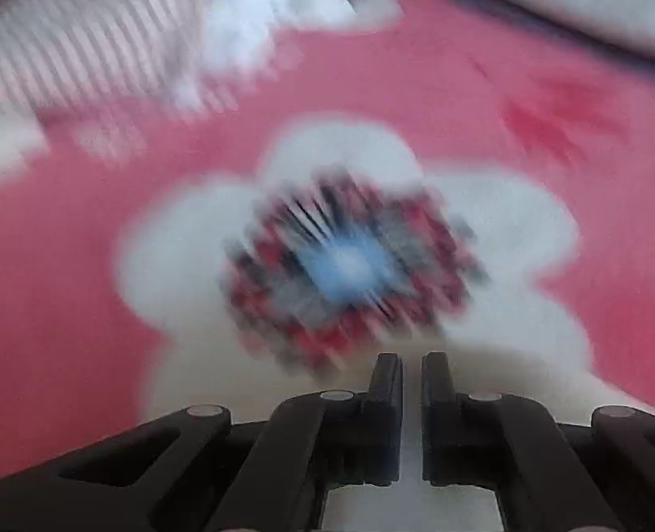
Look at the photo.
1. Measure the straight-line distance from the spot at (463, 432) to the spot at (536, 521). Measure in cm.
3.2cm
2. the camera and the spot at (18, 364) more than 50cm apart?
No
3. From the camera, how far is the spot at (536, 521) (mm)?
62mm
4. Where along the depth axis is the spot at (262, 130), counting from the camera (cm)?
40.3cm
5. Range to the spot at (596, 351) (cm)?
24.5cm
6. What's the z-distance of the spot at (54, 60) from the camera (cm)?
38.7cm
